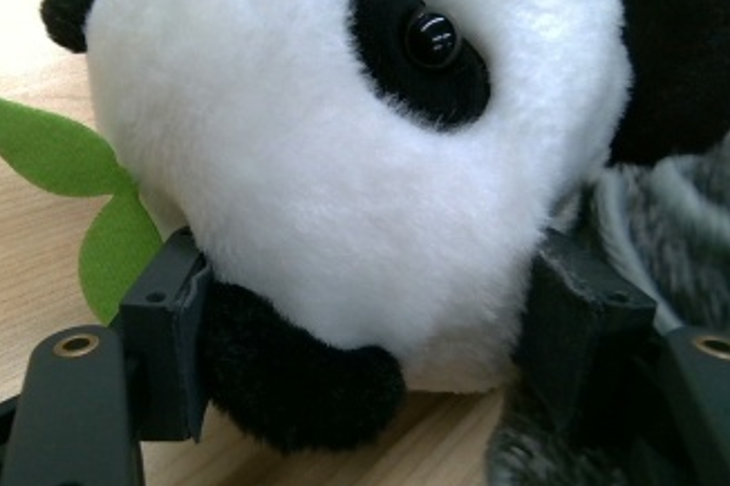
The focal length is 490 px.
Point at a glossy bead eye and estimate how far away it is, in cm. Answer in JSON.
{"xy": [431, 36], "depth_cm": 8.8}
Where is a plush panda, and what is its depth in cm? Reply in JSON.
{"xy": [368, 124], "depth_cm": 8.6}
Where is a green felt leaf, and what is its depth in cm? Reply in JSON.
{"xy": [122, 245], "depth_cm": 10.7}
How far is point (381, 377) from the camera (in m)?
0.10
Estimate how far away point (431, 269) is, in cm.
9.1
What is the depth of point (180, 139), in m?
0.10
